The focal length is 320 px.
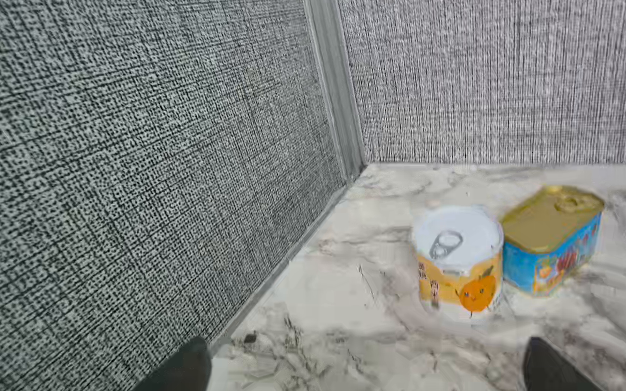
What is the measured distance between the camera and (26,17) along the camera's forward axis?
259 mm

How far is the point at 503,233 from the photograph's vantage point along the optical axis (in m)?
0.242

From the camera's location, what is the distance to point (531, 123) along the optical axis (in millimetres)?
417

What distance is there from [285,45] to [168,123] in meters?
0.220

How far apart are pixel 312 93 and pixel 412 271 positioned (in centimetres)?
34.8

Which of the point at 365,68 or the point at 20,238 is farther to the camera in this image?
the point at 365,68

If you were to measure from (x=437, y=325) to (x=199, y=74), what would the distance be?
34.6 cm

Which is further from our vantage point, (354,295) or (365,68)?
(365,68)

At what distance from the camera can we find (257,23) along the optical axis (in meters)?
0.438

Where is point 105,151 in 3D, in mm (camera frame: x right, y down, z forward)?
(-180, -38, 309)

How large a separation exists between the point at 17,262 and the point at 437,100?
1.614ft

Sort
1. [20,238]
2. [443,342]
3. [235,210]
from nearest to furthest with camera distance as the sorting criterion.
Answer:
[443,342], [20,238], [235,210]

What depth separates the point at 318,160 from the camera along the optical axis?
56.1 cm

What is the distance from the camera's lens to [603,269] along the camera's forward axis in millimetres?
236

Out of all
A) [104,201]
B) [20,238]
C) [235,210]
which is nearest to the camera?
[20,238]

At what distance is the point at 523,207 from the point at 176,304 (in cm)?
36.3

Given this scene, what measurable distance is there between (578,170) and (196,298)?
47.4cm

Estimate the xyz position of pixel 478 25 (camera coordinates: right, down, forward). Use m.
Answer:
(0.230, -0.220, 0.396)

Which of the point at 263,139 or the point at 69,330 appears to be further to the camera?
the point at 263,139

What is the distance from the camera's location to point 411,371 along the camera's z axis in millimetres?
223

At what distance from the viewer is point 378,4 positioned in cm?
44.8

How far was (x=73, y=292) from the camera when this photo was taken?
0.978ft

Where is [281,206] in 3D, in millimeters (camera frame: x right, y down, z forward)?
(-43, 15, 495)
